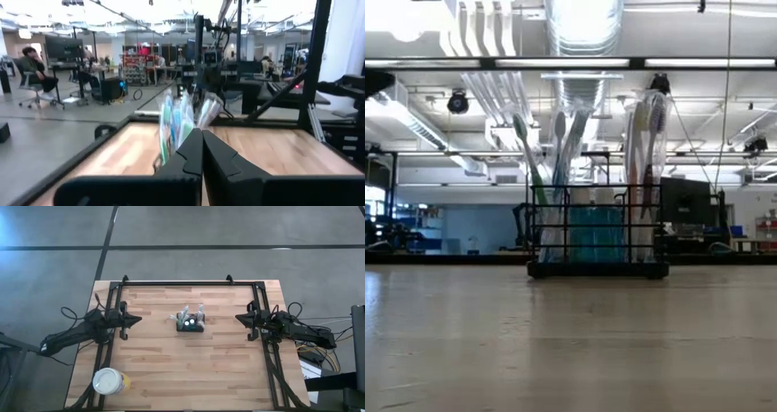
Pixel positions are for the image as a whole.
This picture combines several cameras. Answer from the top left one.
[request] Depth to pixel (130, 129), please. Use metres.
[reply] about 0.751m
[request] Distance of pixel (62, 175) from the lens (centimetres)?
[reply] about 45.5cm
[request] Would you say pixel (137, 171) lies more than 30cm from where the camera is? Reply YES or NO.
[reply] YES
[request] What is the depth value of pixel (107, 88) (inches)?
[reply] about 152.2in
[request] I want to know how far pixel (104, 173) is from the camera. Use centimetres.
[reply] about 47.6cm
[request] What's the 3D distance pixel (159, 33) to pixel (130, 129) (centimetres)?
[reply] about 454.5cm
